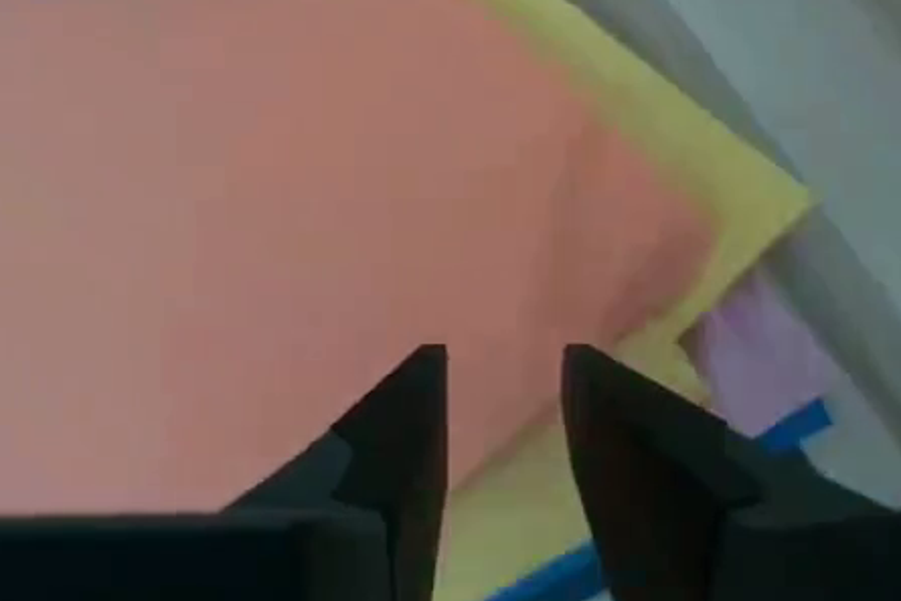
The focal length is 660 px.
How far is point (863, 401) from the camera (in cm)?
11.9
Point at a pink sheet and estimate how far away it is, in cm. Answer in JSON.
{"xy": [197, 152], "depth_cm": 16.7}
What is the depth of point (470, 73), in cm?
14.6
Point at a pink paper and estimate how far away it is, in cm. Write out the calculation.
Location: (768, 369)
Endpoints: (713, 312), (796, 409)
Apparent size = sqrt((796 - 713)^2 + (409 - 312)^2) = 128 px
True size ≈ 2.3 cm
Depth = focal length * true size / apparent size = 660 * 2.3 / 128 = 11.9 cm
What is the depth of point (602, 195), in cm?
13.6
